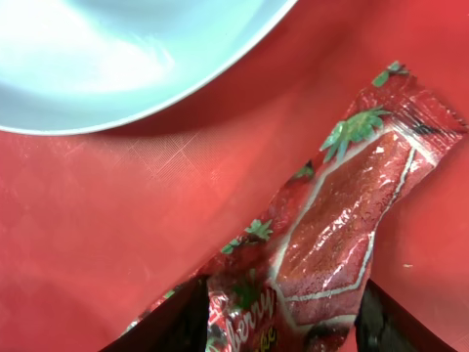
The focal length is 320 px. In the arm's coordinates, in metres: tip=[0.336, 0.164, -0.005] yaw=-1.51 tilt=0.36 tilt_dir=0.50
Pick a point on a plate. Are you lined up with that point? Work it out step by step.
Plate: at (85, 64)
Going straight down, the gripper lands at: (280, 291)
Offset right in the image ≈ -0.067 m
Offset up in the image ≈ 0.069 m
Image right, in the arm's axes = (cos(yaw), sin(yaw)) = (cos(-1.51), sin(-1.51)) = (0.061, -0.998)
Image up, in the arm's axes = (-sin(yaw), cos(yaw)) = (0.998, 0.061)
Move = offset right · image right + offset up · image up = -0.067 · (0.061, -0.998) + 0.069 · (0.998, 0.061) = (0.065, 0.071) m
Goal = tip + move = (0.336, 0.164) + (0.065, 0.071) = (0.401, 0.235) m
Length of the move = √(0.065² + 0.071²) = 0.096 m
Lined up (within 0.02 m)? 0.096 ≥ 0.02, so no
